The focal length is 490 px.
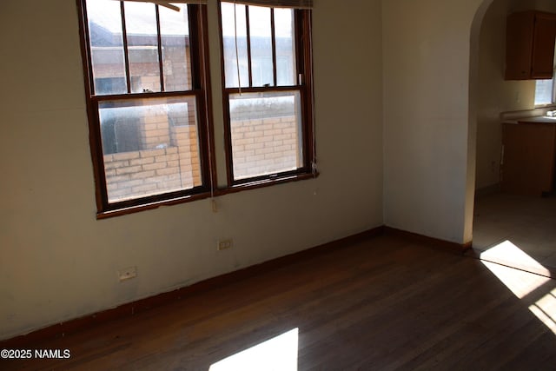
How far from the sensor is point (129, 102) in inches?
132

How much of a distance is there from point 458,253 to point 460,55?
5.71 feet

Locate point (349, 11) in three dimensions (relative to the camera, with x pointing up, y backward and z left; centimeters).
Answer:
(158, -449, -65)

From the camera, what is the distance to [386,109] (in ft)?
16.1

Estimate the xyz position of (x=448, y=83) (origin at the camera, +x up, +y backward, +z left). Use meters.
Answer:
(0.90, -4.34, -1.50)

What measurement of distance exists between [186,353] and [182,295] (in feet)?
2.61

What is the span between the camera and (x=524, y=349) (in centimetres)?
288

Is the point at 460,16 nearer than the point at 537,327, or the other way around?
the point at 537,327

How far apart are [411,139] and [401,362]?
248cm

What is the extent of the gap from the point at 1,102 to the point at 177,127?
1.15 meters

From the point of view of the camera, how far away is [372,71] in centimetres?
477

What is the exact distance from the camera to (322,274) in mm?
4133

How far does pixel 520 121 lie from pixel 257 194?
417 cm

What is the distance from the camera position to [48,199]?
10.2 ft

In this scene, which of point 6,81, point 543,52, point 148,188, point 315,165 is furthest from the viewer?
point 543,52

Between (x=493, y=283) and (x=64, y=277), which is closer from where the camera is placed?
(x=64, y=277)

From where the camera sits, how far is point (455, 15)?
165 inches

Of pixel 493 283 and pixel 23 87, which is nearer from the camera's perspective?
pixel 23 87

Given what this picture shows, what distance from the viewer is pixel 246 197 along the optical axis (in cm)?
400

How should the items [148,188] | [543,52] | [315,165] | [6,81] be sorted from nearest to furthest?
1. [6,81]
2. [148,188]
3. [315,165]
4. [543,52]

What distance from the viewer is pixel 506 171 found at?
661 centimetres

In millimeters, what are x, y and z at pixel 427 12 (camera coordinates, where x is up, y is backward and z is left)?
(1545, -4402, -1339)

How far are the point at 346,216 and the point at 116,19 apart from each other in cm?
271
